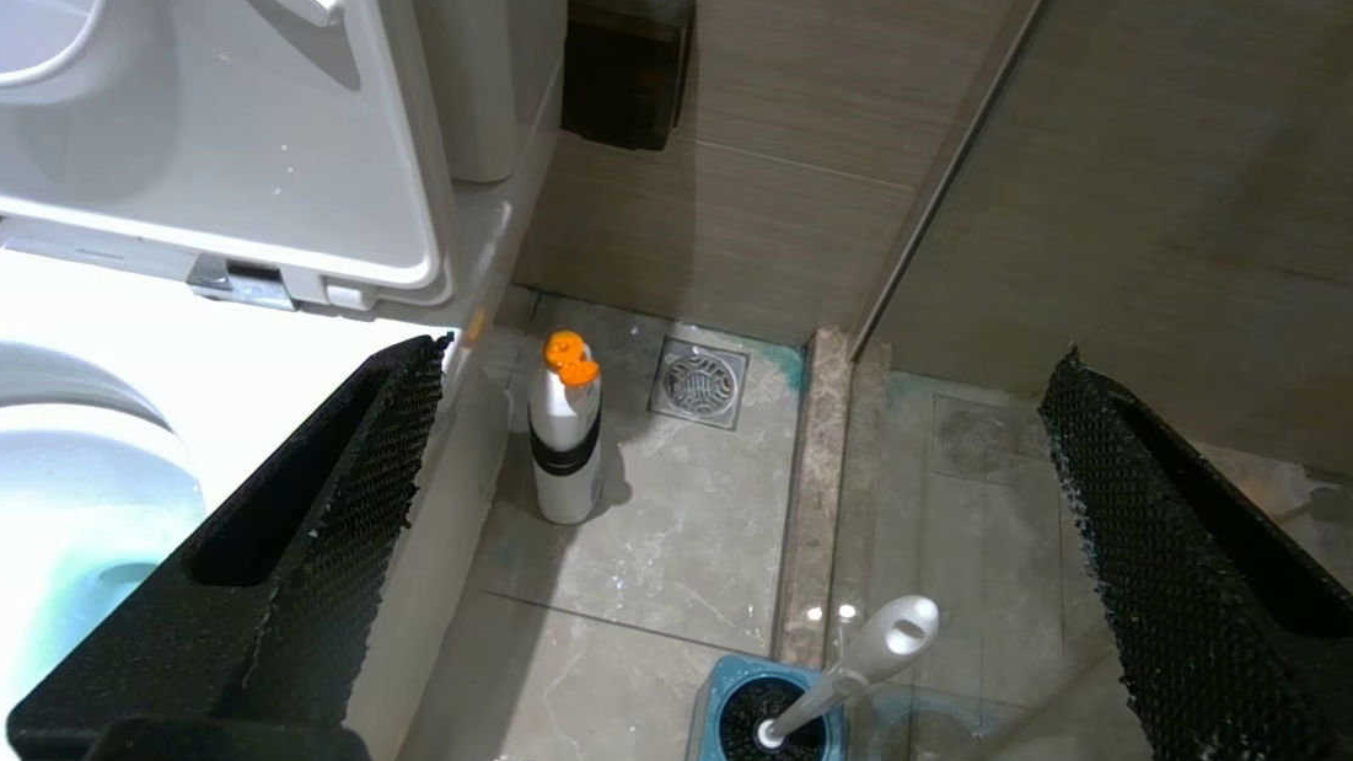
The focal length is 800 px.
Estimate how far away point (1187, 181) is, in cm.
60.0
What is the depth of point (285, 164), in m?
0.336
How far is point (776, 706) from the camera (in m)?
0.574
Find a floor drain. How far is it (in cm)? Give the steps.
Position in the image: (699, 381)
Edges: (655, 375), (741, 392)
Apparent size = sqrt((741 - 655)^2 + (392 - 375)^2) = 88 px
Actual size: about 9.9 cm
Distance = focal length * actual size / apparent size = 800 * 9.9 / 88 = 90.0 cm
